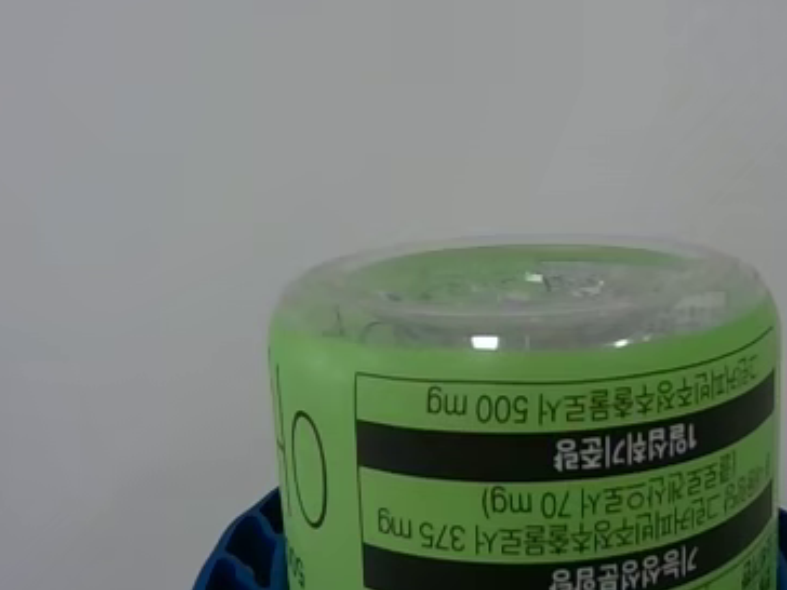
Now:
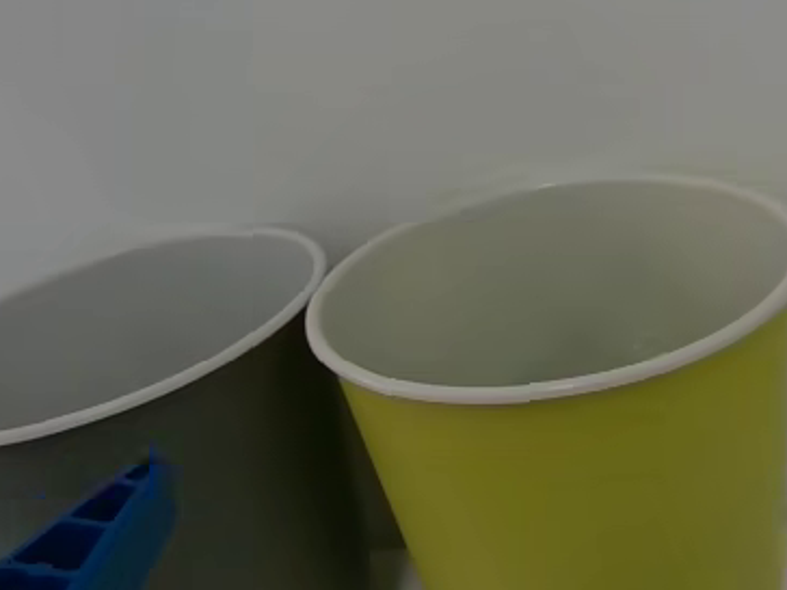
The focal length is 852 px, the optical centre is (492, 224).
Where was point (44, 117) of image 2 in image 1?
out of view
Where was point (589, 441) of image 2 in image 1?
out of view
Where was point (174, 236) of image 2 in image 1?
out of view
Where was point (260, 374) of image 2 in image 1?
out of view
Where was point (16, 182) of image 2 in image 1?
out of view
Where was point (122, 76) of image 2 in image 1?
out of view
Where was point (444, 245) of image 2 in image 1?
out of view
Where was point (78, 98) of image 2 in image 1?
out of view
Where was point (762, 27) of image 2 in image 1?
out of view
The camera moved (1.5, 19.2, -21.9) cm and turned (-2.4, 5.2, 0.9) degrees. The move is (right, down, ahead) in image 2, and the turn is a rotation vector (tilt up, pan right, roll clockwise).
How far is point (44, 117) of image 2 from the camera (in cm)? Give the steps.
Match in image 1: out of view, so can't triangulate
Depth ~ 47.8 cm
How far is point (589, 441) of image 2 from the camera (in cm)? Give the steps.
Match in image 1: out of view, so can't triangulate
Depth ~ 27.2 cm
